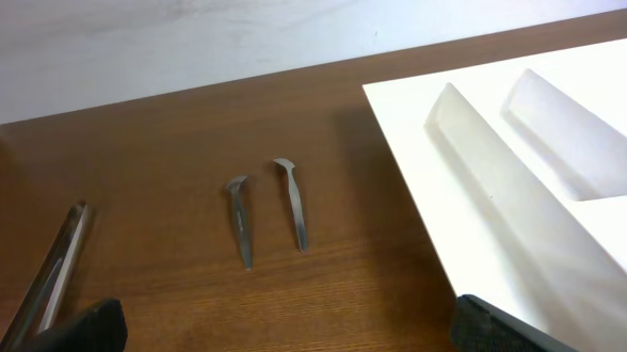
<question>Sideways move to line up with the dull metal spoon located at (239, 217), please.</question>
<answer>left by 5.1 cm</answer>
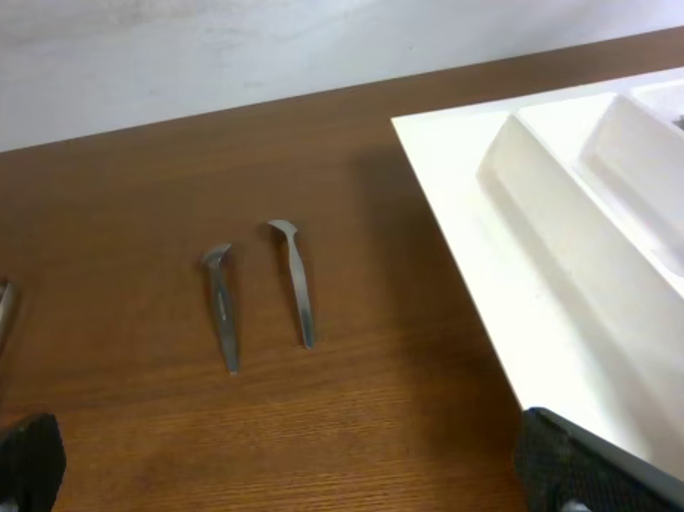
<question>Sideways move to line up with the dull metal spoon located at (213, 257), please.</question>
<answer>left by 6.2 cm</answer>
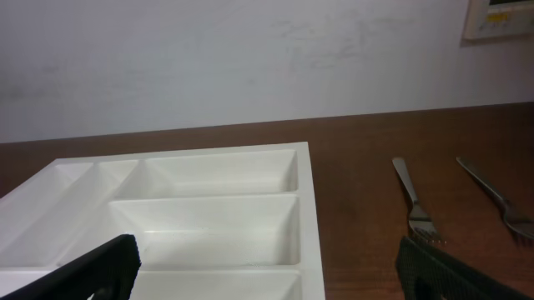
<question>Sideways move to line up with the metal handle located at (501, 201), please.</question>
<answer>right by 28.8 cm</answer>
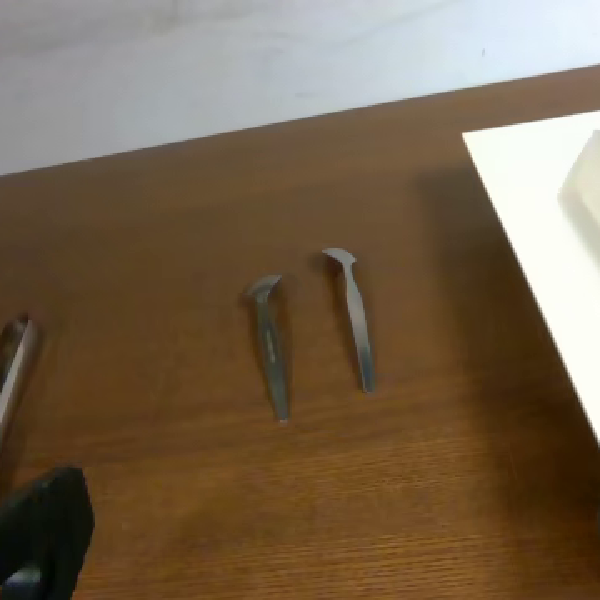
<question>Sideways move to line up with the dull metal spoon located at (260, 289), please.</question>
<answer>left by 6.2 cm</answer>
